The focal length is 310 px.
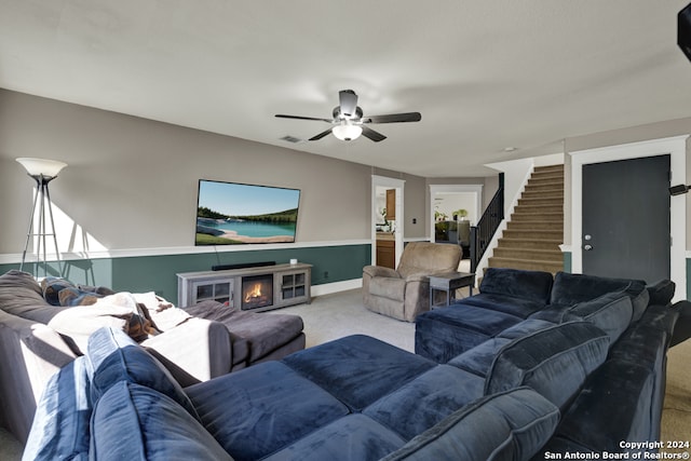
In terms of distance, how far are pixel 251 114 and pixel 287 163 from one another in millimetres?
1586

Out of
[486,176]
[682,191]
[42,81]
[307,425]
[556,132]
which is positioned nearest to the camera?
[307,425]

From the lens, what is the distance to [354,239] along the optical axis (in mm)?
6160

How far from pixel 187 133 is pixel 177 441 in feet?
13.6

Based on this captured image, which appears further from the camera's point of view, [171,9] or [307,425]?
[171,9]

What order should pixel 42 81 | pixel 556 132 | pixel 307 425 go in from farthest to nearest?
pixel 556 132 > pixel 42 81 > pixel 307 425

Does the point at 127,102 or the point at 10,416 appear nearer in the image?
the point at 10,416

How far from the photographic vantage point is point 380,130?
404cm

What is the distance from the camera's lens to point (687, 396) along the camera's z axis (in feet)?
7.13

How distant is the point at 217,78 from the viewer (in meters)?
2.64

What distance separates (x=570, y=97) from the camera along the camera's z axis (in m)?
3.03

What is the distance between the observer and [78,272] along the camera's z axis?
11.0 ft

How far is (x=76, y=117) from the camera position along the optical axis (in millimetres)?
3271

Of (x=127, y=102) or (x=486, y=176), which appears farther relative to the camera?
(x=486, y=176)

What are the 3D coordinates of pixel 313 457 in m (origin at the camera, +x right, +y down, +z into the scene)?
(-0.10, 0.71, 0.97)

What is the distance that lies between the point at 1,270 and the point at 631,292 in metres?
5.25

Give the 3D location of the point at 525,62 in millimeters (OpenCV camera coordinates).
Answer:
(1386, -1299, 2379)

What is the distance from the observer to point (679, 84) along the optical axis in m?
2.77

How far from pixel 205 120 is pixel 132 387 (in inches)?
139

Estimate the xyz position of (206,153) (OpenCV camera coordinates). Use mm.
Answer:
(-1894, -1046, 4211)

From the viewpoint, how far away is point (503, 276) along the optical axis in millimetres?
3354

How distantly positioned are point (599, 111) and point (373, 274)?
3.27 m

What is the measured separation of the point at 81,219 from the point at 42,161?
0.81 m
